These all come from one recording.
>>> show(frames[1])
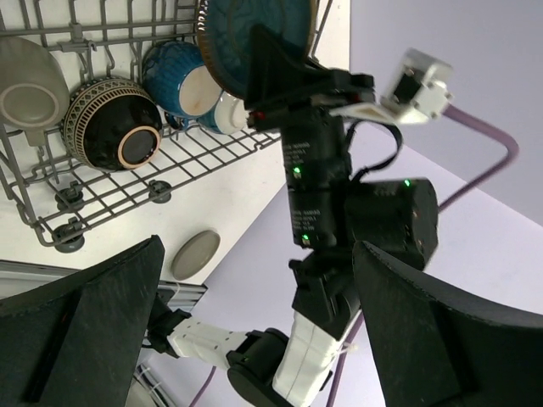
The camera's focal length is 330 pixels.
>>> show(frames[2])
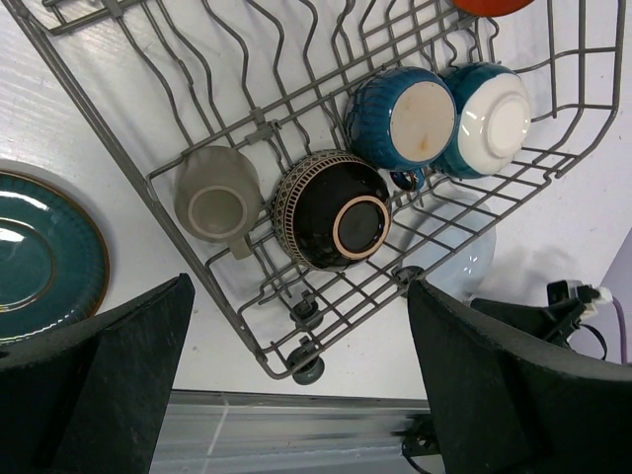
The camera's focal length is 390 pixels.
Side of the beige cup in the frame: left.
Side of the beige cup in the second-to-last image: left.
